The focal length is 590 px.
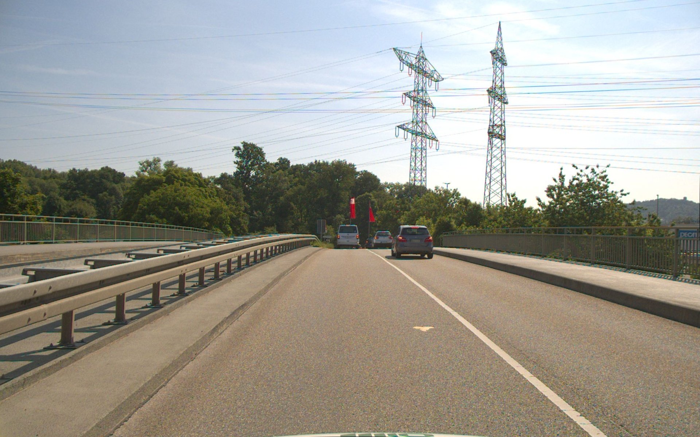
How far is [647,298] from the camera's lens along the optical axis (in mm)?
10512

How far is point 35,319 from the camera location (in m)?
4.21

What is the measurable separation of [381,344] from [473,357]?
45.5 inches

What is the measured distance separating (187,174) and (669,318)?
71808mm

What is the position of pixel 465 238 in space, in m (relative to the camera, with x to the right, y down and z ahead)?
(7.66, 1.54, 41.02)

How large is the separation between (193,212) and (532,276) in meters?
46.4

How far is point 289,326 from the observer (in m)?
8.27

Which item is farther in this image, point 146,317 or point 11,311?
point 146,317

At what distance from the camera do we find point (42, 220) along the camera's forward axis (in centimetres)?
3183

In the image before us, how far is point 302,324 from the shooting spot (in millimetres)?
8491

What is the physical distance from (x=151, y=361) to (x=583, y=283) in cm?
1048

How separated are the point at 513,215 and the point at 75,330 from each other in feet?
141

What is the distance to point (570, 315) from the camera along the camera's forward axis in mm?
9657

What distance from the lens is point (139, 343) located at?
6.29 meters

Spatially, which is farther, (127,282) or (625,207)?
(625,207)

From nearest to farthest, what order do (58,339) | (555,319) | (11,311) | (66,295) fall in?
(11,311), (66,295), (58,339), (555,319)

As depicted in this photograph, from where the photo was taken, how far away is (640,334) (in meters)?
8.01

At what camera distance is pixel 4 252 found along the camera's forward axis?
64.7ft

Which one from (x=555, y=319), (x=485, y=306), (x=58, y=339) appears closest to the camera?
(x=58, y=339)

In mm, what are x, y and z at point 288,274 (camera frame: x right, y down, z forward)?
(-1896, 1591, 16629)

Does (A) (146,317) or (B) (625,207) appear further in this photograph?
(B) (625,207)

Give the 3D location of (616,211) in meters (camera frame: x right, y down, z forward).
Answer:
(18.62, -0.26, 42.03)

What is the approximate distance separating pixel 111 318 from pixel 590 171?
39907 millimetres
